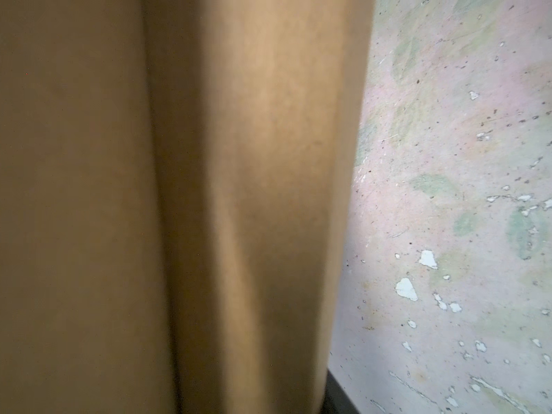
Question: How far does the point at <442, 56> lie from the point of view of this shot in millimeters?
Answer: 228 mm.

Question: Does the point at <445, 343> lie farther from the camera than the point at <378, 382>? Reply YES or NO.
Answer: NO.

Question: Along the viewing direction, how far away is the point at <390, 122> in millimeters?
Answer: 257 mm.

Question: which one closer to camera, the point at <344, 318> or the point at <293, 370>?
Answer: The point at <293, 370>.

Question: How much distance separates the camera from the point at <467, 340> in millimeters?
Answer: 212 mm.

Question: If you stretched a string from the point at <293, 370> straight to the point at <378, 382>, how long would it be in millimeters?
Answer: 277 mm.

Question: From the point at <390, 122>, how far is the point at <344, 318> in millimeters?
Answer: 214 mm.

